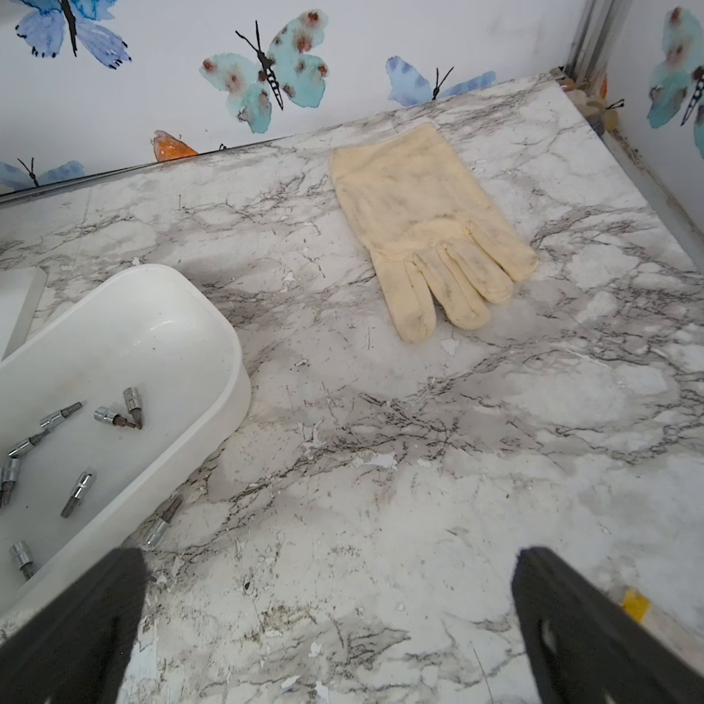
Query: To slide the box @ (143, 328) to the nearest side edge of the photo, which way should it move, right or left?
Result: Left.
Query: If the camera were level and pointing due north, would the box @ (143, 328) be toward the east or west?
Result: West.
